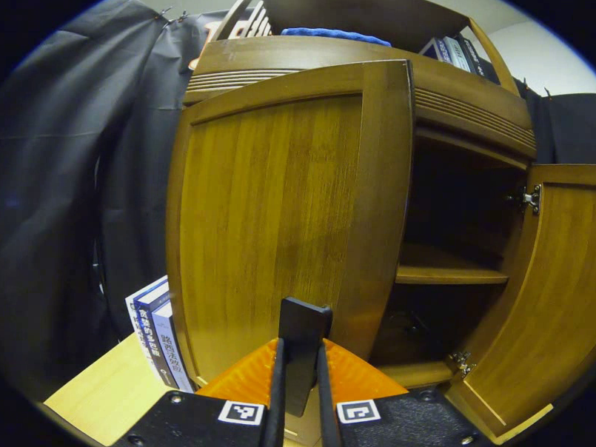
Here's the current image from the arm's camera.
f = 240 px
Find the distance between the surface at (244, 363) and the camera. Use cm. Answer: 10.4cm
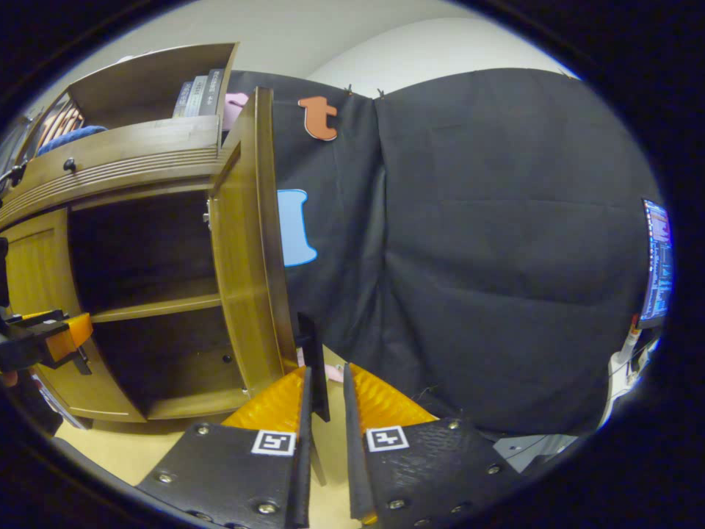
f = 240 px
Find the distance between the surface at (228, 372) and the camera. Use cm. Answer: 51.9cm
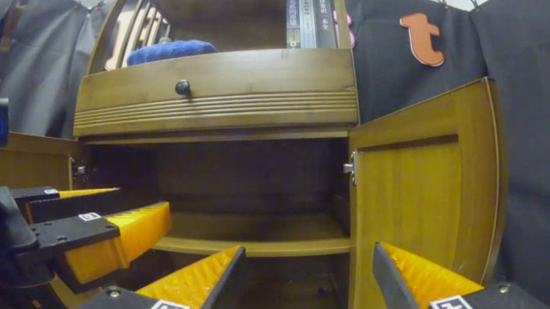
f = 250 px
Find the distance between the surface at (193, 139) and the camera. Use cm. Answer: 38.2cm
